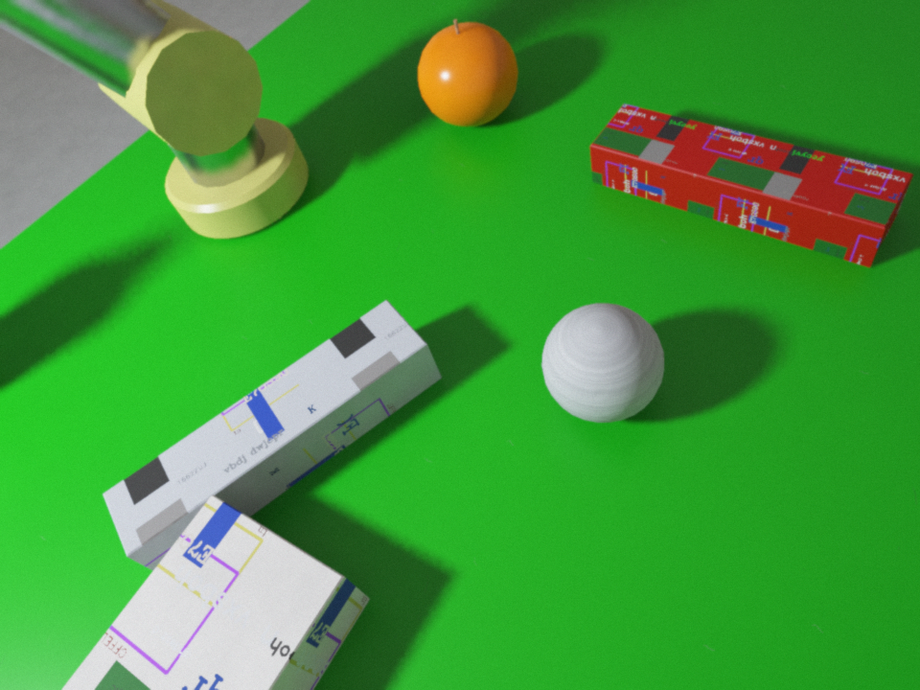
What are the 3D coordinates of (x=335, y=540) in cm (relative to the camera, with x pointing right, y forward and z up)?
(-6.7, 37.8, -10.5)

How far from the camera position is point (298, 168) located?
0.536m

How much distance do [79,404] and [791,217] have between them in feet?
1.535

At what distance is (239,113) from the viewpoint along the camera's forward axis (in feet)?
1.561

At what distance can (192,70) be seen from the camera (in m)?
0.439

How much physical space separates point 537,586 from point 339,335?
177 mm

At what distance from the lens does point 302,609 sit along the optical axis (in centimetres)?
31.9

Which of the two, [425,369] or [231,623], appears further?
[425,369]

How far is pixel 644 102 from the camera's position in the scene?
20.71 inches

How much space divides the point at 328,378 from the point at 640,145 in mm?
248

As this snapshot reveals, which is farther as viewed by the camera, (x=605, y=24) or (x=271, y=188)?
(x=605, y=24)

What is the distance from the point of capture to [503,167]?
51.8 cm

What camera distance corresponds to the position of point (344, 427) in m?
0.397

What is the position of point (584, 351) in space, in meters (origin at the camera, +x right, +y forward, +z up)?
(0.060, 0.342, -0.003)

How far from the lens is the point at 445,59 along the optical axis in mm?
500

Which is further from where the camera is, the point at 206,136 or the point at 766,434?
the point at 206,136

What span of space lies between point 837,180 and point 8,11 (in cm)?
46.6

